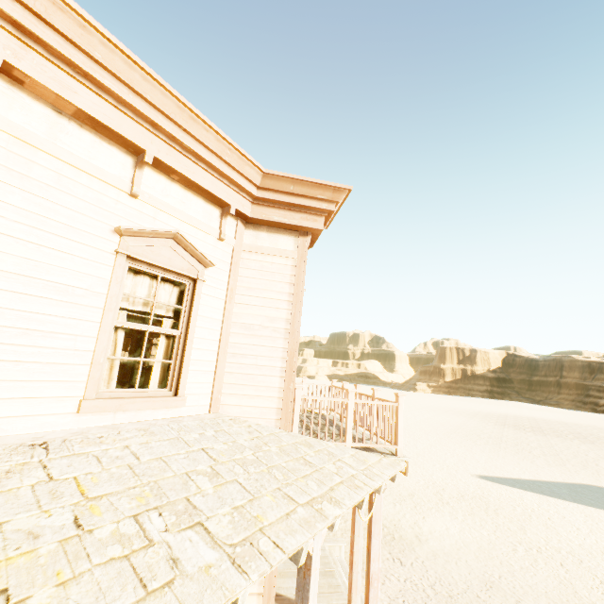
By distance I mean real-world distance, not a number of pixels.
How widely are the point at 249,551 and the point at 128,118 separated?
4563 mm

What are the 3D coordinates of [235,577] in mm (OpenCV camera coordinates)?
(-454, 1879, 2062)

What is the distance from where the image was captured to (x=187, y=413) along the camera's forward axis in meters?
4.27

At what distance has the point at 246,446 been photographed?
12.8 ft

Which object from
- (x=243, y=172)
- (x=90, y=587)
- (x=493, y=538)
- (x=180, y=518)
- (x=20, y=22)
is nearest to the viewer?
(x=90, y=587)

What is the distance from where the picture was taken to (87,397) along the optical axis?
3254 mm

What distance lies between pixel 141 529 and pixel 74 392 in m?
1.73

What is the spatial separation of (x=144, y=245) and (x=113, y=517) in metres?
2.90

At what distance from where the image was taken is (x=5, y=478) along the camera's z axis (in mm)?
2285

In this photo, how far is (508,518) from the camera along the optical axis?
440 inches

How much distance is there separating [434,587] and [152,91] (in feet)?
36.2

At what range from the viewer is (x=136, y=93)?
3490 millimetres

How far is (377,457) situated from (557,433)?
4197 centimetres

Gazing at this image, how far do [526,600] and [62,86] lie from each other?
1245cm

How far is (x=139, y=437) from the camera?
3.37 m

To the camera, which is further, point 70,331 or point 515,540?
point 515,540

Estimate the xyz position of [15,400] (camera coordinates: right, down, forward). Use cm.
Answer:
(-266, 92, 281)

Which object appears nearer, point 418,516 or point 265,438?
point 265,438

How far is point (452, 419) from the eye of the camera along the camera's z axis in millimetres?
37969

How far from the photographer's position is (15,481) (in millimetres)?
2279

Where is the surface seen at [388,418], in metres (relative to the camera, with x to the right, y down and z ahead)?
(1.63, 2.20, 5.71)

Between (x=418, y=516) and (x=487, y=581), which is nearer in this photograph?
(x=487, y=581)

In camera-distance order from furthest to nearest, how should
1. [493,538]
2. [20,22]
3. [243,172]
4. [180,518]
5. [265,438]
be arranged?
1. [493,538]
2. [243,172]
3. [265,438]
4. [20,22]
5. [180,518]
